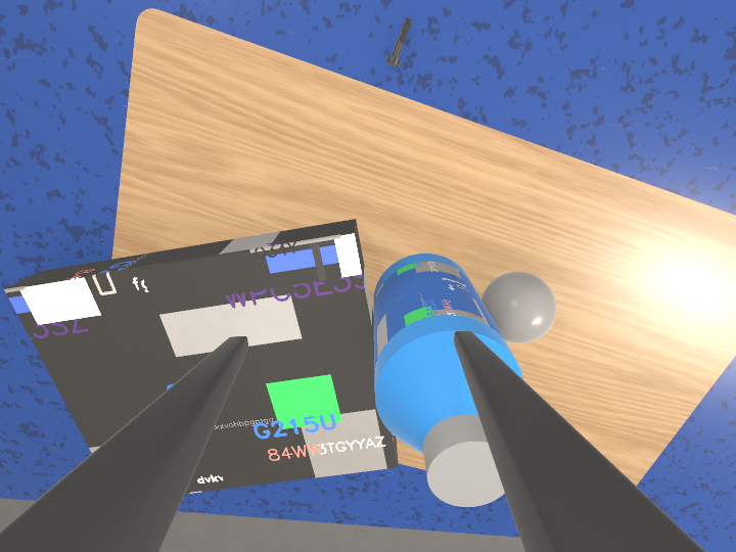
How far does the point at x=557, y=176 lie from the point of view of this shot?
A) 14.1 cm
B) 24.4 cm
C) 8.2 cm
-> B) 24.4 cm
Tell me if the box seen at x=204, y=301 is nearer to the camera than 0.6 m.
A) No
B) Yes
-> B) Yes
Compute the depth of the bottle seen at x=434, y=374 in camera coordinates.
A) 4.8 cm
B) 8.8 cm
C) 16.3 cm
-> C) 16.3 cm
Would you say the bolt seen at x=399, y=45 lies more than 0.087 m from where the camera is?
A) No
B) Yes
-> B) Yes
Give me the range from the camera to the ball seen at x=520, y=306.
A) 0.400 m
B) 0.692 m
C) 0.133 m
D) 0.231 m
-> D) 0.231 m
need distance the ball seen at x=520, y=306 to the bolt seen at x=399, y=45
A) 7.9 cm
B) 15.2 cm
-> B) 15.2 cm
